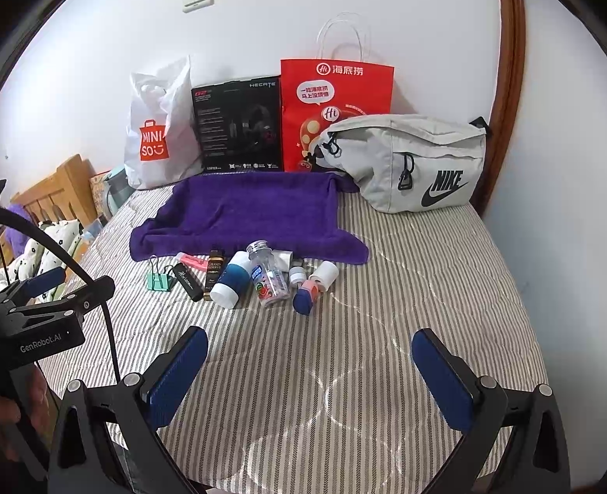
The estimated depth of the point at (x=286, y=257) from the camera is 0.326 meters.
The straight-line distance between the point at (x=419, y=252) and the point at (x=487, y=188) is 0.433 meters.
The distance between the lens and the point at (x=406, y=370) is 0.230 meters.
The image puts the point at (x=409, y=147) at a depth of 0.364 meters.
The camera sees the point at (x=487, y=188) at a depth of 0.540 meters.
The point at (x=313, y=333) lies at roughly 0.271 meters from the camera.
